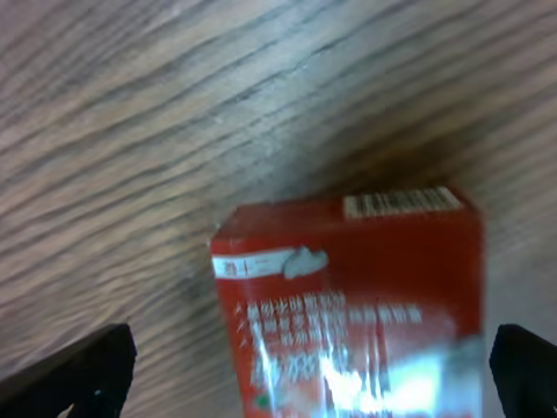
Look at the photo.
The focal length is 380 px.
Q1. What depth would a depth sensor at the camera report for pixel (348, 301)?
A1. approx. 9.8 cm

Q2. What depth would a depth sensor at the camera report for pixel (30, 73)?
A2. approx. 12.6 cm

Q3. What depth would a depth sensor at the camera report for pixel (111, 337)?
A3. approx. 8.9 cm

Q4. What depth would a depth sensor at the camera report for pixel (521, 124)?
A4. approx. 10.6 cm

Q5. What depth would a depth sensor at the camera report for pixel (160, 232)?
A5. approx. 13.4 cm

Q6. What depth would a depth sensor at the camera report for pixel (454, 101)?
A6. approx. 10.7 cm

